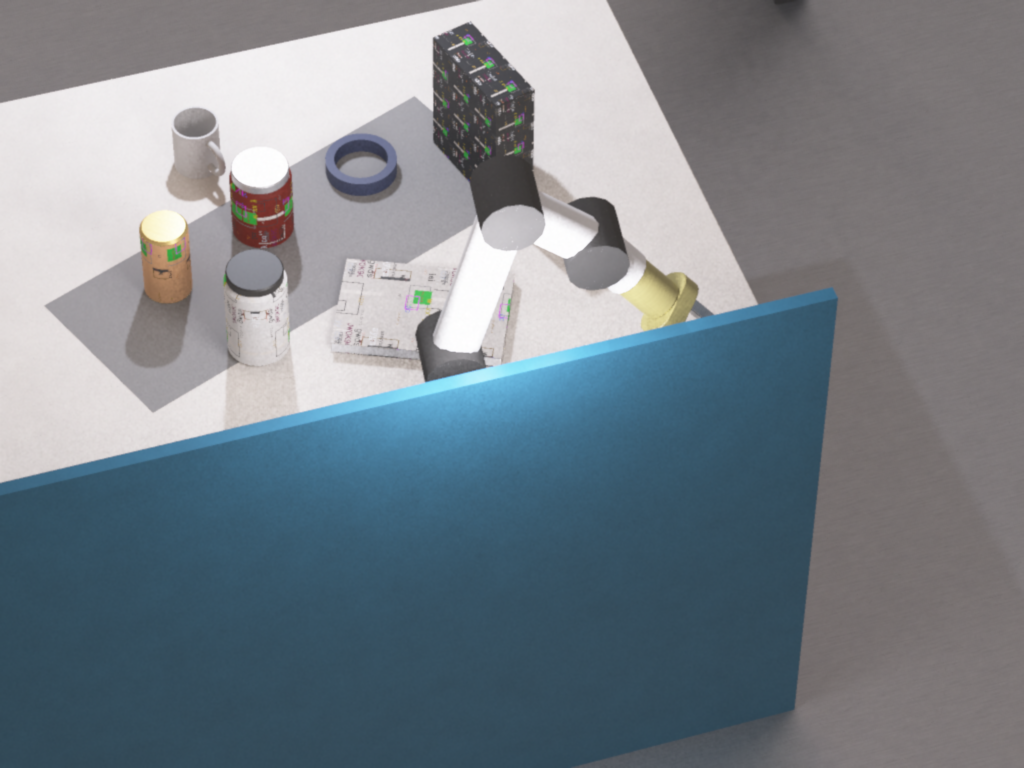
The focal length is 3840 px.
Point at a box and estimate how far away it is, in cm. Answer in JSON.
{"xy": [479, 101], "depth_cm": 524.2}
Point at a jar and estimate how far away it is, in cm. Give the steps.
Position in the image: (261, 198)
Endpoints: (259, 147), (263, 247)
Span in the image = √((263 − 259)² + (247 − 147)²) = 100 px
Real span ≈ 13.9 cm
Distance from the camera = focal length × real span / span in the image = 3840 × 13.9 / 100 = 533.8 cm
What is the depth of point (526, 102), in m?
5.232
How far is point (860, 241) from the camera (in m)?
6.206
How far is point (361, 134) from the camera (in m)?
5.418
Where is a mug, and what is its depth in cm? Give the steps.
Position in the image: (197, 143)
Endpoints: (191, 106), (202, 178)
Span in the image = √((202 − 191)² + (178 − 106)²) = 73 px
Real span ≈ 10.2 cm
Distance from the camera = focal length × real span / span in the image = 3840 × 10.2 / 73 = 536.5 cm
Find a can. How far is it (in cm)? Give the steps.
Position in the image: (165, 256)
Endpoints: (142, 259), (189, 255)
Span in the image = √((189 − 142)² + (259 − 255)²) = 47 px
Real span ≈ 6.3 cm
Distance from the camera = focal length × real span / span in the image = 3840 × 6.3 / 47 = 514.7 cm
